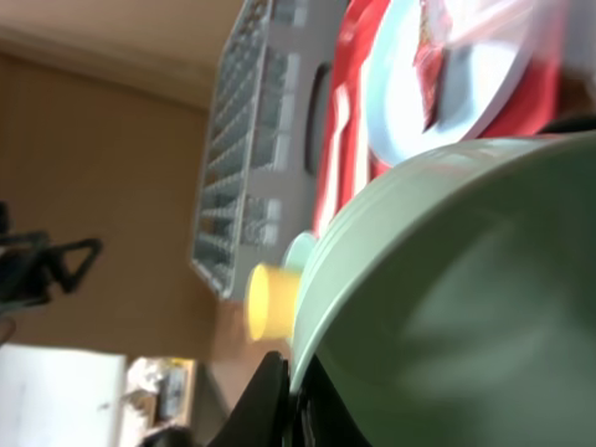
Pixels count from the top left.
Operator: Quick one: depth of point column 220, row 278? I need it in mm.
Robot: 612 mm
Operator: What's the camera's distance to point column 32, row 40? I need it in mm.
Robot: 953 mm
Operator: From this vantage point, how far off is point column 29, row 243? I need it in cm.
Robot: 44.6 cm
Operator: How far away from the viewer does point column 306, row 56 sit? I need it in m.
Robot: 0.509 m
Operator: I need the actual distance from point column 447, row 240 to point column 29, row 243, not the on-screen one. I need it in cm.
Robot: 47.3 cm
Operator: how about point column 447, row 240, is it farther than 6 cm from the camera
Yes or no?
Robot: yes
